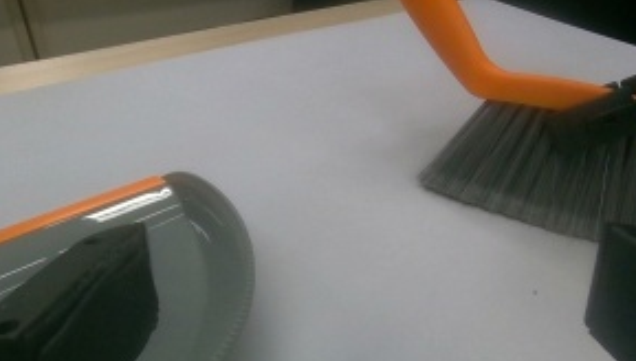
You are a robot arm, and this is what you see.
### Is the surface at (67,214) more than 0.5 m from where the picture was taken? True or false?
False

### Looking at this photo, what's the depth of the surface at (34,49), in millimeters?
1332

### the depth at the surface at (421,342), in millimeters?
197

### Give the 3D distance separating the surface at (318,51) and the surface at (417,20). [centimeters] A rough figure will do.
20

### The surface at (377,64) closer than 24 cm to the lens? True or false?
False

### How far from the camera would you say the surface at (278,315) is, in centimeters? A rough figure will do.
20

